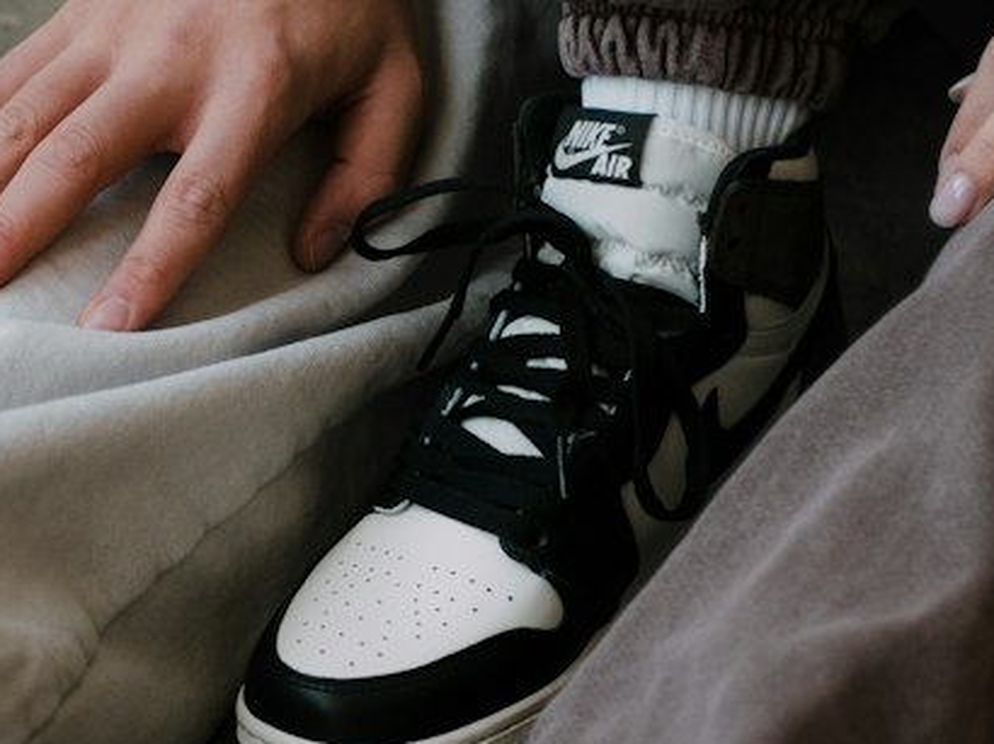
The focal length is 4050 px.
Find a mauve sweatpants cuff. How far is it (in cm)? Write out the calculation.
Location: (740, 42)
Endpoints: (563, 52), (886, 30)
Size in the image = √((886 − 563)² + (52 − 30)²) = 324 px
Real size ≈ 11.5 cm
Distance = focal length × real size / size in the image = 4050 × 11.5 / 324 = 143.8 cm
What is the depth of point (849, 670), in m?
1.15
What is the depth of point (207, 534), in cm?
140.7
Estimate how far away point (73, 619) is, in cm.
135.8
